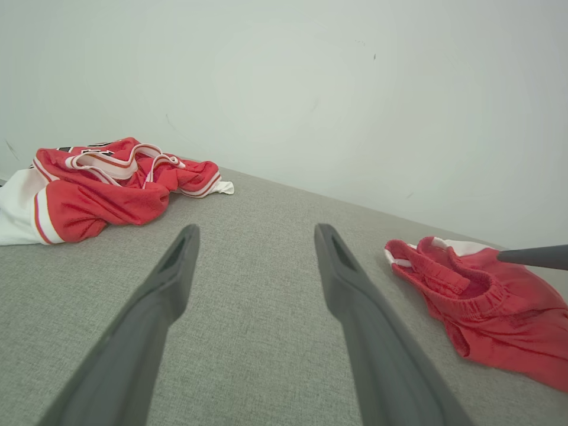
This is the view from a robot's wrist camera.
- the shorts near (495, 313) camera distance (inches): 10
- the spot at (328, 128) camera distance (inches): 25
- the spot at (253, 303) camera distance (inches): 10
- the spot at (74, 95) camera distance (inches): 25
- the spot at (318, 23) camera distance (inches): 22
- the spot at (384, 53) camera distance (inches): 23
